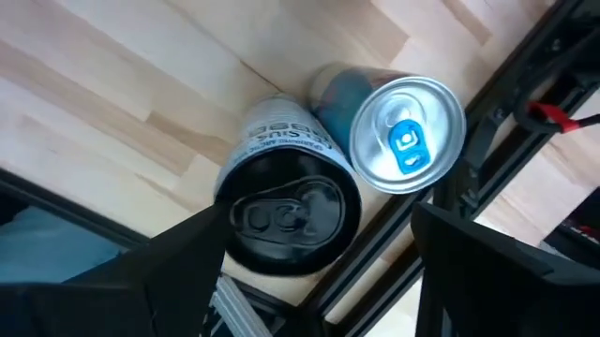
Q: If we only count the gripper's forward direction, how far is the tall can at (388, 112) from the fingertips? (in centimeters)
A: 3.0 centimeters
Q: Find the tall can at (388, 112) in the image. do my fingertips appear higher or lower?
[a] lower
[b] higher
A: a
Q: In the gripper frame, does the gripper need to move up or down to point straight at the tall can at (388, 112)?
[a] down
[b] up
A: b
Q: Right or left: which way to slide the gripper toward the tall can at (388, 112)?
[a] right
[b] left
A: a
